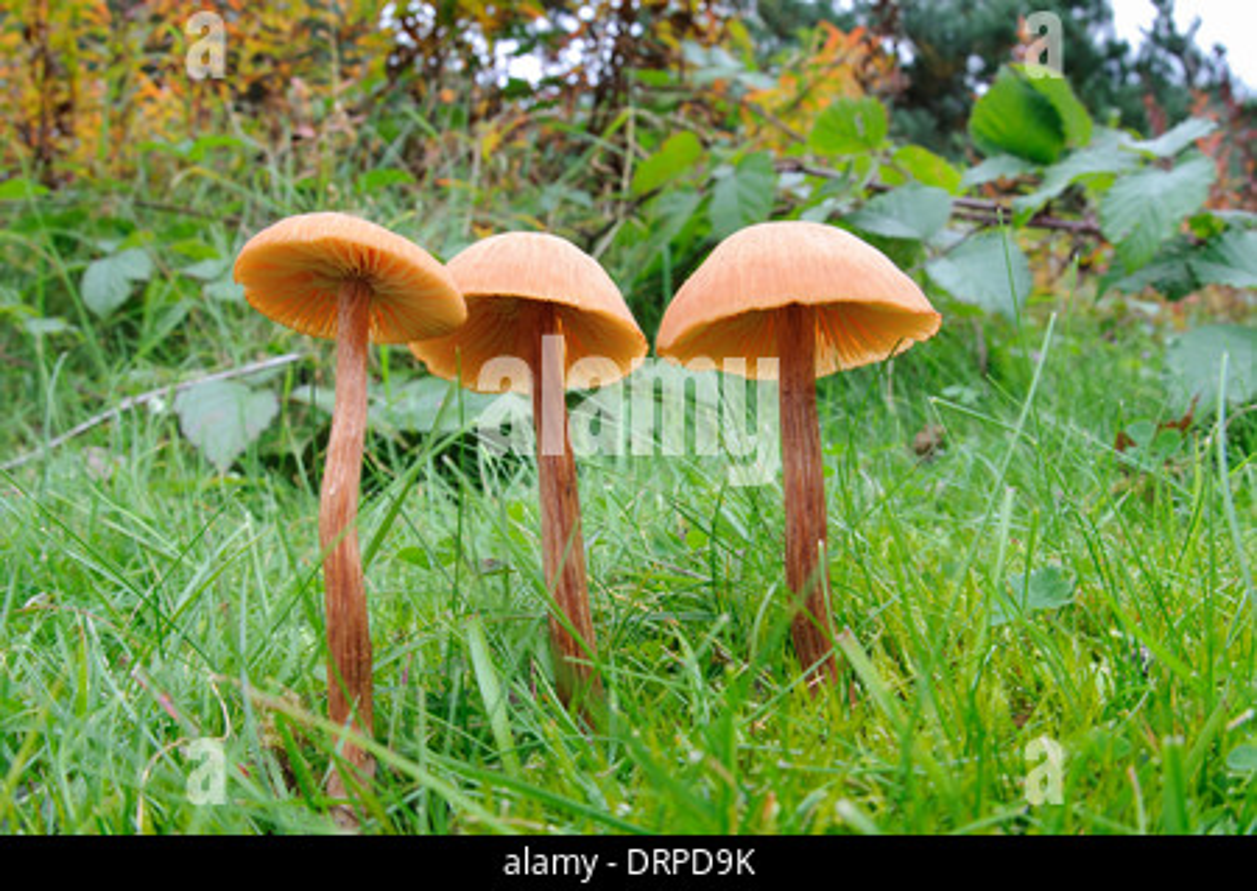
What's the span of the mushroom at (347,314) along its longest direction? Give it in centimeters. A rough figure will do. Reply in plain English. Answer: It measures roughly 11 cm.
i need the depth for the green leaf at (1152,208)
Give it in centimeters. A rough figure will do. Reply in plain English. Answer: It's 38 cm away.
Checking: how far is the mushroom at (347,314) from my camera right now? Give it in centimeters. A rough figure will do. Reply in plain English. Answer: 23 cm or so.
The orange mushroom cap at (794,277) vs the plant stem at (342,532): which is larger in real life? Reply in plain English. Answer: The bigger one is the plant stem.
